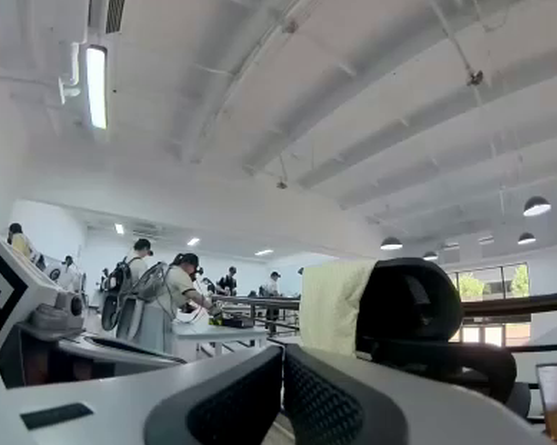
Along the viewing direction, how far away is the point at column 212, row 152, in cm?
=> 381.4 centimeters.
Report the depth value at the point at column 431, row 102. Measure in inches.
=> 97.4 inches.
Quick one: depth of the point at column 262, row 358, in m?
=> 0.087 meters.
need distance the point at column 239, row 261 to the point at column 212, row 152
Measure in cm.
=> 252.0 centimeters.
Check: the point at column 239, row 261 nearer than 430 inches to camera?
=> Yes.
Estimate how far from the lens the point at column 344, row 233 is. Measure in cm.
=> 523.3 centimeters.
